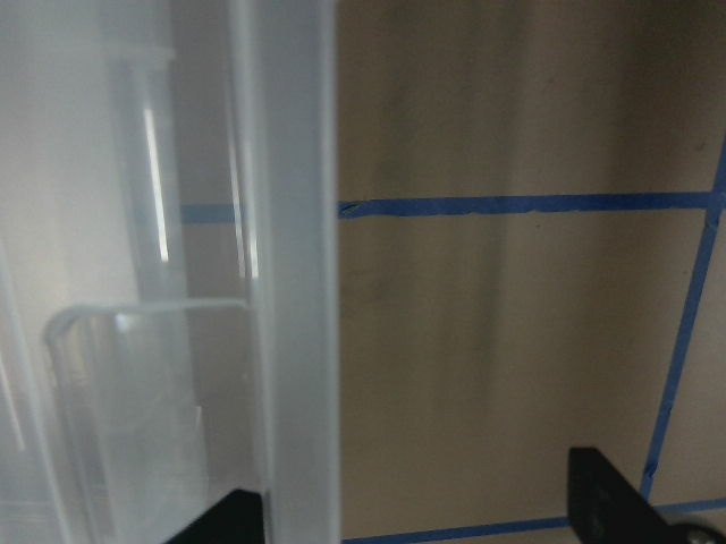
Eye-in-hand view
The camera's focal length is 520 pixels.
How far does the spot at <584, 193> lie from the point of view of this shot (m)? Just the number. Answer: 0.30
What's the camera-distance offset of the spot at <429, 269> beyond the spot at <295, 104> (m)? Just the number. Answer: 0.04
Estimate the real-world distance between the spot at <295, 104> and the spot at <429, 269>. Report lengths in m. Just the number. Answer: 0.12
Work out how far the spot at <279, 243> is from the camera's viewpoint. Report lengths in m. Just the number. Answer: 0.28
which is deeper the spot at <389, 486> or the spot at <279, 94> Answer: spot at <389, 486>
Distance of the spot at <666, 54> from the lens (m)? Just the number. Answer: 0.28
